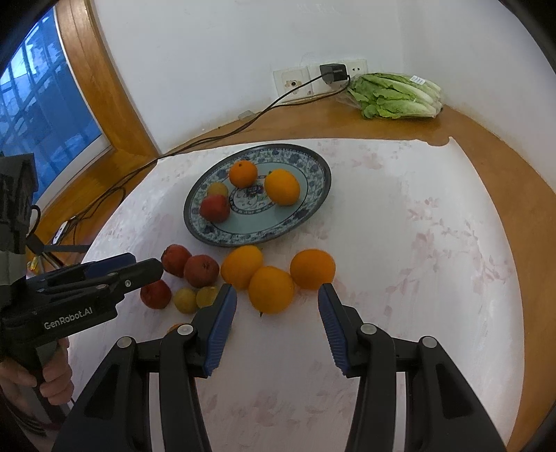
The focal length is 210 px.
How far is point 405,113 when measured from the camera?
11.95 inches

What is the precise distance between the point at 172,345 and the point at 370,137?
35.6cm

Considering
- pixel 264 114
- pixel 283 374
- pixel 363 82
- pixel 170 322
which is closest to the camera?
pixel 283 374

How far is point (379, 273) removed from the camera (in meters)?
0.159

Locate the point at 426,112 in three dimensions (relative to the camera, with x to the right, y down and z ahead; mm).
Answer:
(273, -221, 274)

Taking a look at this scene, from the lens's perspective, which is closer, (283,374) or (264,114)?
(283,374)

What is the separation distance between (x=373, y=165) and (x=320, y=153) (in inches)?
3.05

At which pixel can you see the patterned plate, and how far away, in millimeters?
[315, 195], 217 millimeters

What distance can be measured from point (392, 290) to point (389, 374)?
0.115 m

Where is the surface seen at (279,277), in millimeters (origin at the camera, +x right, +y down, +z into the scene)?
(1, 31, 149)

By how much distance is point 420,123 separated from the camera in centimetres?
30.1

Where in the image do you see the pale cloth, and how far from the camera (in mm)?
[434,261], 148 mm

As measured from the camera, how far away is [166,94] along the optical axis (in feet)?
1.187

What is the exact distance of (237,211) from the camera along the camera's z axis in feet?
0.773

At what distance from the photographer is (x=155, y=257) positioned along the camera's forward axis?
0.228 metres

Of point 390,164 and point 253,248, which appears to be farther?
point 390,164

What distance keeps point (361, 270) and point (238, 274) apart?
99 millimetres

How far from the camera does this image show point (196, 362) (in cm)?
6.1

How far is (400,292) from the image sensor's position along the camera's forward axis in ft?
0.473
